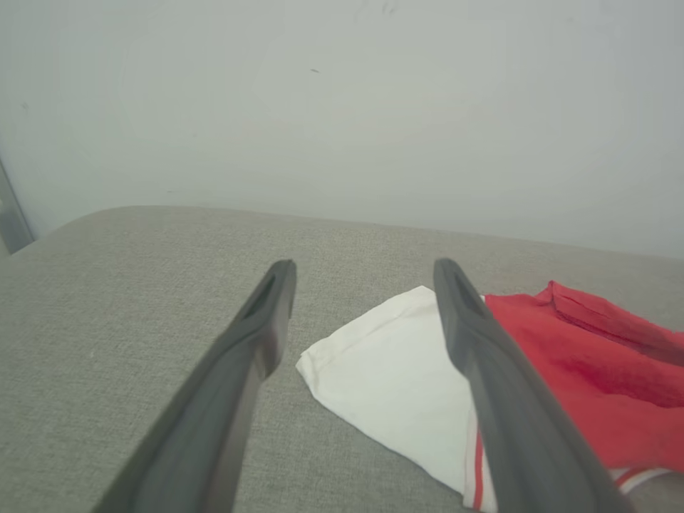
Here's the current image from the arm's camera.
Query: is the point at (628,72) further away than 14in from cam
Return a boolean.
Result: True
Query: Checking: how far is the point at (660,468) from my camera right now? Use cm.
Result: 17.2cm from the camera.
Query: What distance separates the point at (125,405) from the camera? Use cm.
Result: Around 22.3cm.
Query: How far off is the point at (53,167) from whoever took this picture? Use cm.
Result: Maybe 68.5cm.
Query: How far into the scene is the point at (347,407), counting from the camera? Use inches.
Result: That's 8.5in.
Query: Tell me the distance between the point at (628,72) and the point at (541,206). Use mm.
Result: Around 241mm.
